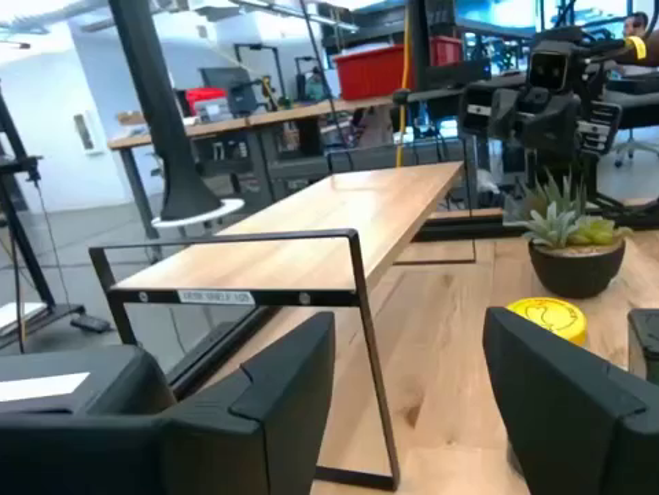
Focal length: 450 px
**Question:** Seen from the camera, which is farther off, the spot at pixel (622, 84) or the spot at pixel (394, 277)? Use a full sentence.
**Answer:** Checking the spot at pixel (622, 84) against the spot at pixel (394, 277), the farther from the camera turns out to be the spot at pixel (622, 84).

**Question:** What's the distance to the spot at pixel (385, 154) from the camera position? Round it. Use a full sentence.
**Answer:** In this image, the depth of the spot at pixel (385, 154) is roughly 2.53 m.

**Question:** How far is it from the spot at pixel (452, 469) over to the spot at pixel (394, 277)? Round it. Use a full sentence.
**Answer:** The vector from the spot at pixel (452, 469) to the spot at pixel (394, 277) has a length of 0.35 m.

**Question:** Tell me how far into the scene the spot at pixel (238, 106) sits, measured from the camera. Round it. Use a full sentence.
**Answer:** The image puts the spot at pixel (238, 106) at a depth of 3.74 m.

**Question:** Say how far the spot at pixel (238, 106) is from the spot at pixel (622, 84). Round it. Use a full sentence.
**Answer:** As the crow flies, the spot at pixel (238, 106) to the spot at pixel (622, 84) is 3.23 m.

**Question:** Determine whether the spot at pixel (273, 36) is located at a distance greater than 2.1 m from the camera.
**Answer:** yes

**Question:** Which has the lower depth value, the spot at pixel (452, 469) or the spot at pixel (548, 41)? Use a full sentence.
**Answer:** Comparing the spot at pixel (452, 469) and the spot at pixel (548, 41), the smaller distance from the camera belongs to the spot at pixel (452, 469).

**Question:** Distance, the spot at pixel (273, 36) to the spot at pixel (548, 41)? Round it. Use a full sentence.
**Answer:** In the real scene, the spot at pixel (273, 36) and the spot at pixel (548, 41) are separated by 5.01 m, point to point.

